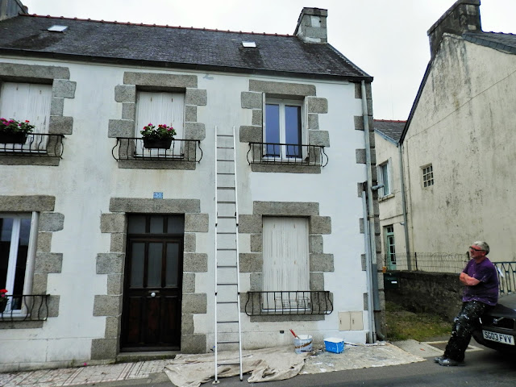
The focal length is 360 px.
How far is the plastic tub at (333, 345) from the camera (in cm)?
609.8
